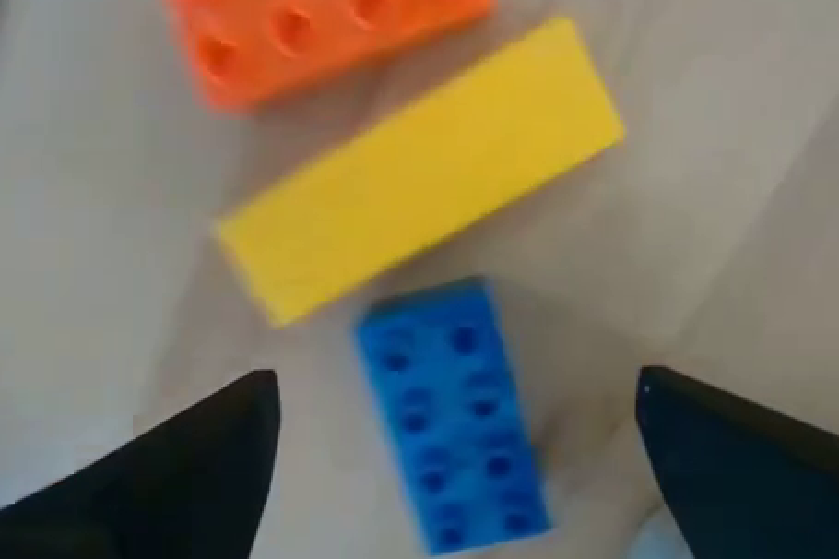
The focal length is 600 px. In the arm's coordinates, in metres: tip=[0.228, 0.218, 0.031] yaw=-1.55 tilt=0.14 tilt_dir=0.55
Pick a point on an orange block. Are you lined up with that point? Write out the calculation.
Orange block: at (281, 28)
Going straight down, the gripper lands at: (451, 368)
Error right in the image ≈ -0.033 m
Error up in the image ≈ 0.067 m
Image right, in the arm's axes = (cos(yaw), sin(yaw)) = (cos(-1.55), sin(-1.55)) = (0.021, -1.000)
Image up, in the arm's axes = (-sin(yaw), cos(yaw)) = (1.000, 0.021)
Move = error right × image right + error up × image up = -0.033 × (0.021, -1.000) + 0.067 × (1.000, 0.021) = (0.066, 0.034) m
Goal = tip + move = (0.228, 0.218) + (0.066, 0.034) = (0.294, 0.252) m
Distance to move = √(0.066² + 0.034²) = 0.074 m
Lined up (within 0.02 m)? 0.074 ≥ 0.02, so no
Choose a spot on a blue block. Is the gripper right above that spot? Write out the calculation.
Blue block: at (428, 333)
Going straight down, the gripper lands at: (451, 368)
Error right in the image ≈ -0.005 m
Error up in the image ≈ 0.008 m
Image right, in the arm's axes = (cos(yaw), sin(yaw)) = (cos(-1.55), sin(-1.55)) = (0.021, -1.000)
Image up, in the arm's axes = (-sin(yaw), cos(yaw)) = (1.000, 0.021)
Move = error right × image right + error up × image up = -0.005 × (0.021, -1.000) + 0.008 × (1.000, 0.021) = (0.008, 0.005) m
Goal = tip + move = (0.228, 0.218) + (0.008, 0.005) = (0.236, 0.223) m
Distance to move = √(0.008² + 0.005²) = 0.009 m
Lined up (within 0.02 m)? 0.009 < 0.02, so yes
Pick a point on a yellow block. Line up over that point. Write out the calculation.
Yellow block: at (519, 118)
Going straight down, the gripper lands at: (451, 368)
Error right in the image ≈ 0.011 m
Error up in the image ≈ 0.051 m
Image right, in the arm's axes = (cos(yaw), sin(yaw)) = (cos(-1.55), sin(-1.55)) = (0.021, -1.000)
Image up, in the arm's axes = (-sin(yaw), cos(yaw)) = (1.000, 0.021)
Move = error right × image right + error up × image up = 0.011 × (0.021, -1.000) + 0.051 × (1.000, 0.021) = (0.051, -0.010) m
Goal = tip + move = (0.228, 0.218) + (0.051, -0.010) = (0.279, 0.208) m
Distance to move = √(0.051² + (-0.010)²) = 0.052 m
Lined up before the move (within 0.02 m)? 0.052 ≥ 0.02, so no
